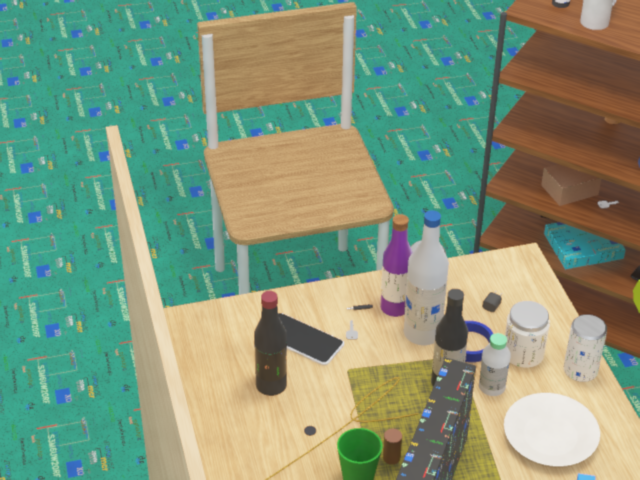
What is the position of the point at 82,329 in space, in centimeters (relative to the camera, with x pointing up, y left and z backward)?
(-25.4, 67.5, -373.5)

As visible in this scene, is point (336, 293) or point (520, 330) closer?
point (520, 330)

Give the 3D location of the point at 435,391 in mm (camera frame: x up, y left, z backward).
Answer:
(-257, -196, -2227)

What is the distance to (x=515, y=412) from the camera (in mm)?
2426

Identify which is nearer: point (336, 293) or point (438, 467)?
point (438, 467)

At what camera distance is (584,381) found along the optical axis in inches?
98.44

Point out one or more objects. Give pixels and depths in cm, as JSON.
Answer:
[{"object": "plate", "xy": [552, 429], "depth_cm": 241.2}, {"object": "bottle", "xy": [395, 269], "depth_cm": 255.1}]

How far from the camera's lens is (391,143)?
14.447 ft

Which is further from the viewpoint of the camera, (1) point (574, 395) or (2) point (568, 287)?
(2) point (568, 287)

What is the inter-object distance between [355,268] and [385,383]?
1454mm

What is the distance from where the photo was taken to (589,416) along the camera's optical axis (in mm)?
2417

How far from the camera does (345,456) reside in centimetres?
231.9

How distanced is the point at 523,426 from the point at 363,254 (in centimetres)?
161.5

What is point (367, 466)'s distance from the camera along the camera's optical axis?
7.395 ft

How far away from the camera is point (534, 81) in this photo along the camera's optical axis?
334.3cm

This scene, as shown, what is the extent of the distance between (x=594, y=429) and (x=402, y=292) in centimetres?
46.0

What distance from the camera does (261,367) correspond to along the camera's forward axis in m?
2.429

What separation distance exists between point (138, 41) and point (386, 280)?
8.359ft
